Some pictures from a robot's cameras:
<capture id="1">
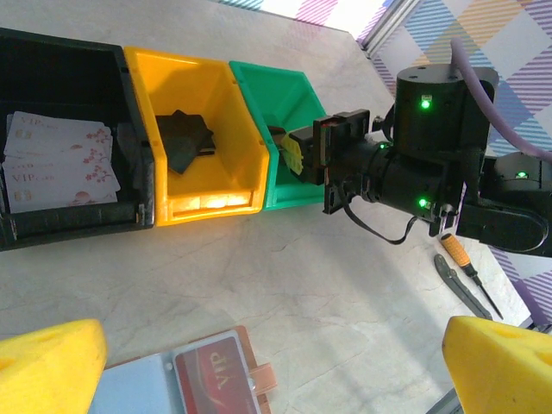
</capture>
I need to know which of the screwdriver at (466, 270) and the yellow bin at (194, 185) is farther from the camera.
The screwdriver
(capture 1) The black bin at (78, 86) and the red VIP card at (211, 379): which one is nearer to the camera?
The red VIP card
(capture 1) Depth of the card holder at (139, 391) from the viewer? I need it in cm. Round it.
Approx. 26 cm
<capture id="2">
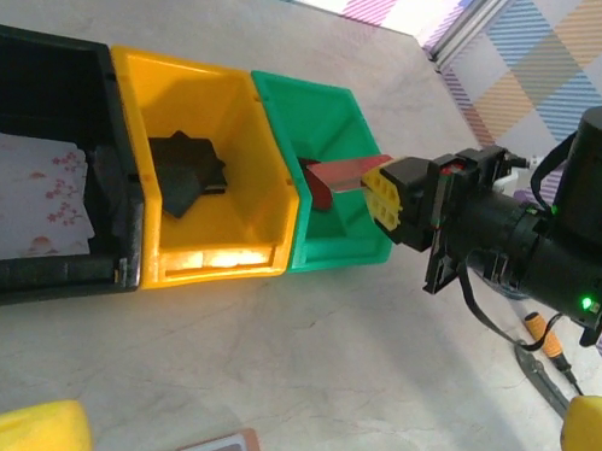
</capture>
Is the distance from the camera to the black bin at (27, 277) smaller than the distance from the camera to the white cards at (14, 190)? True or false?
True
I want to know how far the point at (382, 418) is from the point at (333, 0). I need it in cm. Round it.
Approx. 61 cm
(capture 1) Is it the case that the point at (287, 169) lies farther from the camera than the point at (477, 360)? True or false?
True
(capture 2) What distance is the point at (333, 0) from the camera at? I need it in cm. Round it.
Approx. 73 cm
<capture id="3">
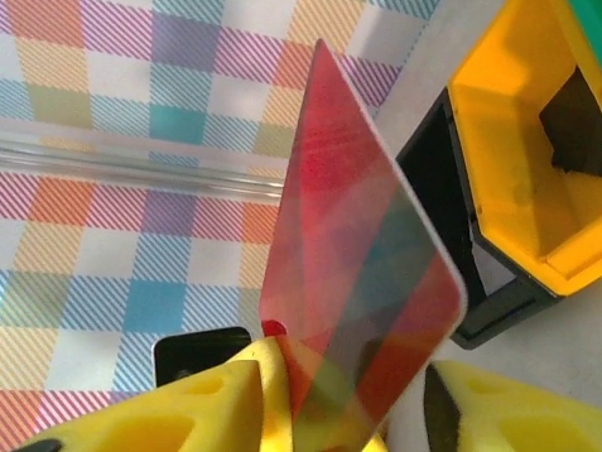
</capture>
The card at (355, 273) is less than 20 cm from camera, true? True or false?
True
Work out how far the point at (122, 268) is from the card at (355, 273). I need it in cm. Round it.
Approx. 81 cm
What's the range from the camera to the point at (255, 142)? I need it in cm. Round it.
Approx. 87 cm
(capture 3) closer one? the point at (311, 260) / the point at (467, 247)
The point at (311, 260)
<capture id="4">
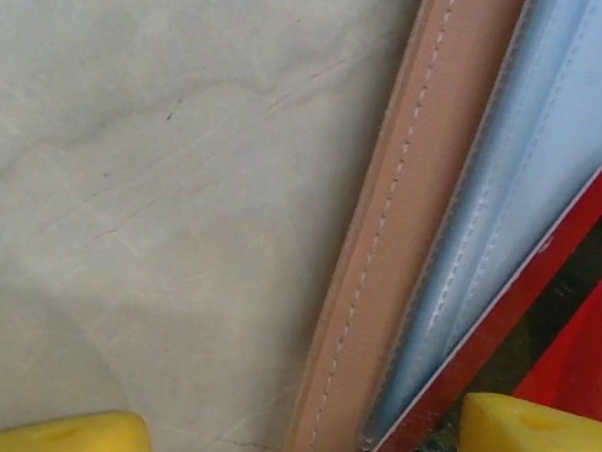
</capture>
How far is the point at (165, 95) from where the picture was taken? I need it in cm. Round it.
Approx. 8 cm
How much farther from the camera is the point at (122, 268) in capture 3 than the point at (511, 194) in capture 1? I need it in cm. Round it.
59 cm
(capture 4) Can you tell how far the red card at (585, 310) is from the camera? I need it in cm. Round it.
Approx. 10 cm
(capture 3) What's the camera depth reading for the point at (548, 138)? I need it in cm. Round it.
Approx. 36 cm
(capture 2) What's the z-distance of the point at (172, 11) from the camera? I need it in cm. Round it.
Approx. 55 cm
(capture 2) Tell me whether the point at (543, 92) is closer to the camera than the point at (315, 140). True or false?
False
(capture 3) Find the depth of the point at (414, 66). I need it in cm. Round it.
Approx. 64 cm
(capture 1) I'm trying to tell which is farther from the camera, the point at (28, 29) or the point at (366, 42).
The point at (366, 42)
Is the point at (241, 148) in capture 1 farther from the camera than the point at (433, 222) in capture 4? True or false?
True
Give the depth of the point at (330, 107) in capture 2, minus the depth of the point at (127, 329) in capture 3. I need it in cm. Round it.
-29 cm
